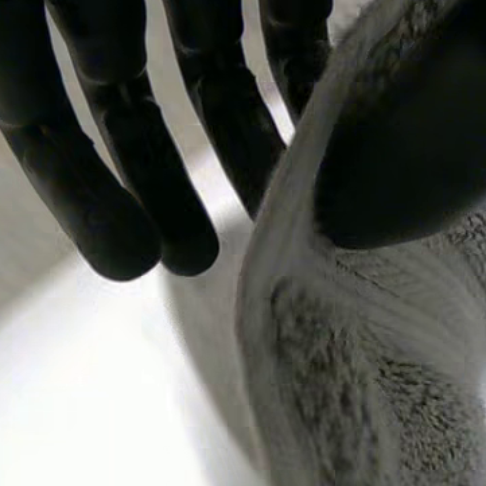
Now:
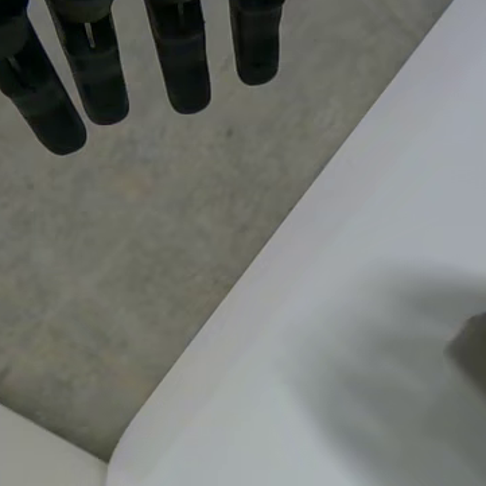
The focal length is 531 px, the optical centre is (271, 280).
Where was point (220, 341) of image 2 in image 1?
[48, 301]
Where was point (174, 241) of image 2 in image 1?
[27, 209]
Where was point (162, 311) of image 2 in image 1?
[3, 266]
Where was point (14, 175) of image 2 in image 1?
out of view
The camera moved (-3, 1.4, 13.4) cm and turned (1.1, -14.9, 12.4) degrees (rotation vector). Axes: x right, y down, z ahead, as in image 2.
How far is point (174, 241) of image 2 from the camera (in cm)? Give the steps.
Same point in image 1: (27, 209)
Lens distortion: small
Corrected for the turn = (27, 209) rotated by (-1.1, 14.9, -12.4) degrees = (171, 260)
Shift in y = 260 - 241 = 19 px
Pixels from centre = 260 - 280 = -20 px
Depth = (focal length × move down - pixels from centre × move ahead) / shift = (531 × 1.4 - (-20) × 13.4) / 19 = (743.4 - (-268)) / 19 = 1011.4 / 19 = 53.2 cm
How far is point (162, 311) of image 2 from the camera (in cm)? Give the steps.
Same point in image 1: (3, 266)
Lens distortion: small
Corrected for the turn = (3, 266) rotated by (-1.1, 14.9, -12.4) degrees = (162, 316)
Shift in y = 316 - 311 = 5 px, too small to triangulate
Depth ≈ 55.4 cm
